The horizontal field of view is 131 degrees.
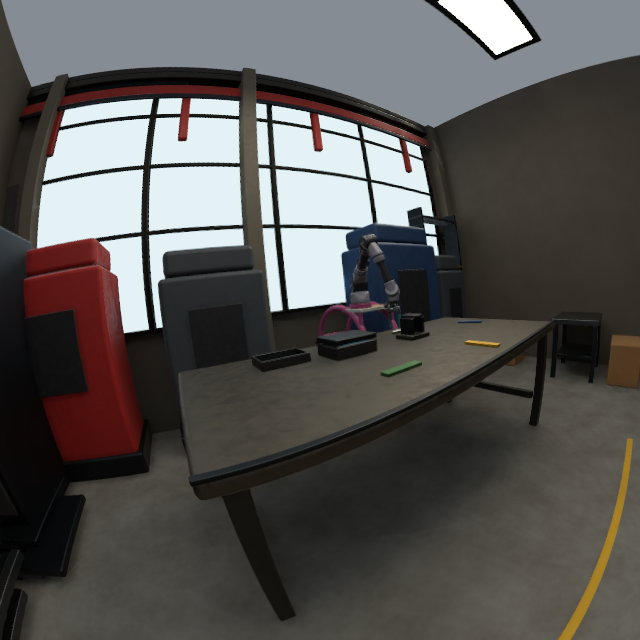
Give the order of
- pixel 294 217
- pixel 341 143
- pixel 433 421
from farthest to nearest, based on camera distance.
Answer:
pixel 341 143 > pixel 294 217 > pixel 433 421

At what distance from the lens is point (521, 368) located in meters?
2.886

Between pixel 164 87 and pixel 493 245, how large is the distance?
15.819ft

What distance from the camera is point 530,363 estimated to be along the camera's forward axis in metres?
2.977

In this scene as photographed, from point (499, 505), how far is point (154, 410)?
282.6cm

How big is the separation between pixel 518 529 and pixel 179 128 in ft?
13.142

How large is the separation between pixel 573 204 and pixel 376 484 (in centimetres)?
392.9

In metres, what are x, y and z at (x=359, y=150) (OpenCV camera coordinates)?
(0.537, -2.304, 3.293)

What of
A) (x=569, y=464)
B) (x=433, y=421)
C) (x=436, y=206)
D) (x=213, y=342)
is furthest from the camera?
(x=436, y=206)

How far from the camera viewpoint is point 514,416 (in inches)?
73.51

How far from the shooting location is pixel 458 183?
3.849 meters

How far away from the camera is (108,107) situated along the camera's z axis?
1728mm

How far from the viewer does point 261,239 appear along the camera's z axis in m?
2.550

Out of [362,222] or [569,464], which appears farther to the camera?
[362,222]

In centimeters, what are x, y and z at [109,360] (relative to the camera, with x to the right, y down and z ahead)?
(-143.9, 27.7, 152.0)

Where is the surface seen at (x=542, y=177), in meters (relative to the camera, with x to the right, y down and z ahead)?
(3.035, -1.944, 2.602)

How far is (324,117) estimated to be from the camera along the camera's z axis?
300.9cm

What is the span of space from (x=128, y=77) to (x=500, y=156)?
16.350ft

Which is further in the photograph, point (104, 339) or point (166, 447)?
point (166, 447)

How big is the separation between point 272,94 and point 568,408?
4.550 metres

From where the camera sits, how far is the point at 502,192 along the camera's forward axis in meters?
3.220

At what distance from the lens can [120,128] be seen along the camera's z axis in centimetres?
185.6
